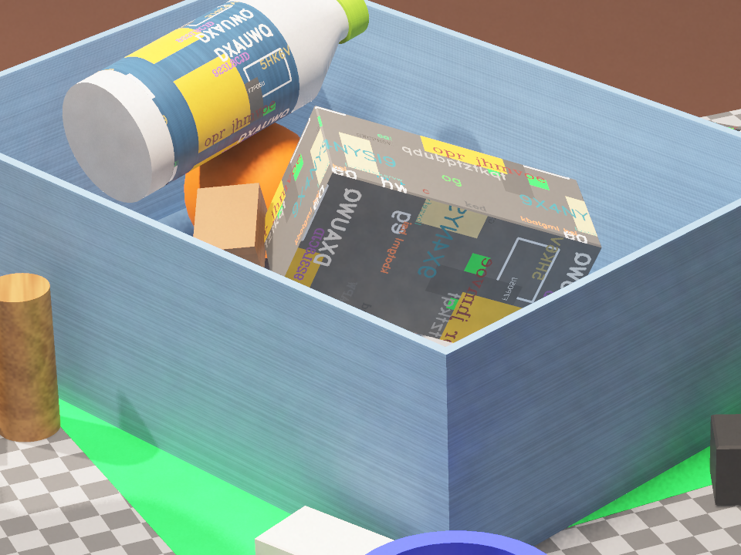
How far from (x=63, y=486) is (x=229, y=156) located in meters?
0.218

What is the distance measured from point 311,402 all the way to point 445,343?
184 millimetres

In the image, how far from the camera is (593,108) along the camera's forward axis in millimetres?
1700

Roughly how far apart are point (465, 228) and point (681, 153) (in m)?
0.134

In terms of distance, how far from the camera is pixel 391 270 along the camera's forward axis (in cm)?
160.3

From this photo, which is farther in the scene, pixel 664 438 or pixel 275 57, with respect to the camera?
pixel 275 57

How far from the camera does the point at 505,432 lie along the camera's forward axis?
4.893 feet

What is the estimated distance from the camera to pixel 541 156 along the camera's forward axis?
5.706ft

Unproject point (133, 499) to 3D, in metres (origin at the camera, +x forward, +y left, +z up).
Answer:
(1.579, 0.110, -0.103)

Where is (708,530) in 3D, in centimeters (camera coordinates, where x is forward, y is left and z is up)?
(154.1, -15.4, -11.5)

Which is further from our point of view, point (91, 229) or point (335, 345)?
point (91, 229)

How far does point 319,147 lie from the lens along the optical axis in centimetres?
159.5

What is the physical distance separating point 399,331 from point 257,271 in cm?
8.8

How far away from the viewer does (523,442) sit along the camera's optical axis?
4.931ft

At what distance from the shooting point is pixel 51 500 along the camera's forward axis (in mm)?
1581

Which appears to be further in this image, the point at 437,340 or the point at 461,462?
the point at 437,340

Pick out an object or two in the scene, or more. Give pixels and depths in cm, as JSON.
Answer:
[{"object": "box", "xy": [423, 227], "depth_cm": 159.2}, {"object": "cylinder", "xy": [27, 360], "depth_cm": 161.0}]

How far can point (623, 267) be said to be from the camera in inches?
59.70
